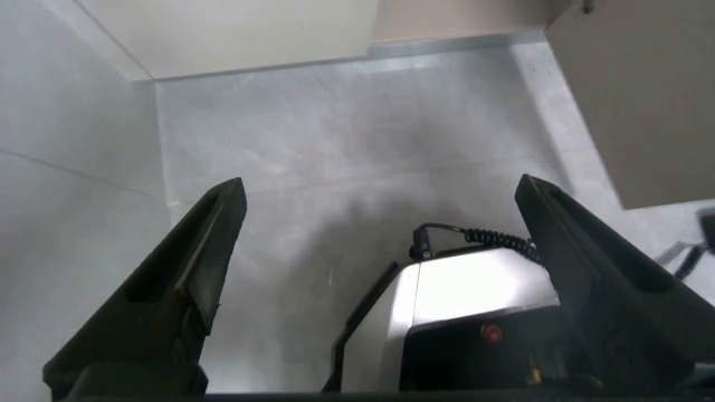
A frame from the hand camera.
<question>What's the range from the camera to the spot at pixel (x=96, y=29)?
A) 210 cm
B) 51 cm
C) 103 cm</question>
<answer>B)</answer>
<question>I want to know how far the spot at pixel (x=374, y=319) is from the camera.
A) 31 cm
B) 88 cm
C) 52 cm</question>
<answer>C)</answer>
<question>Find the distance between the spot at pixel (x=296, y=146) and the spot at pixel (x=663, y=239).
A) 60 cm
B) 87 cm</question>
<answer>B)</answer>
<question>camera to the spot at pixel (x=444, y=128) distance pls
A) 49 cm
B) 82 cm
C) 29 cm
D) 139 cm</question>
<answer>B)</answer>
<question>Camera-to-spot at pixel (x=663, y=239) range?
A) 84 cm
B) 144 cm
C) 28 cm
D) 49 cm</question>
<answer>A)</answer>
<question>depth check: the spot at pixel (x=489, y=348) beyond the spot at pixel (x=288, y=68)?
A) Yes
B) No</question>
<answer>B)</answer>
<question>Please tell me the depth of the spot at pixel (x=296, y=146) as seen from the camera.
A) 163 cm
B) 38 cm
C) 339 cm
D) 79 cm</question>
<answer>D)</answer>
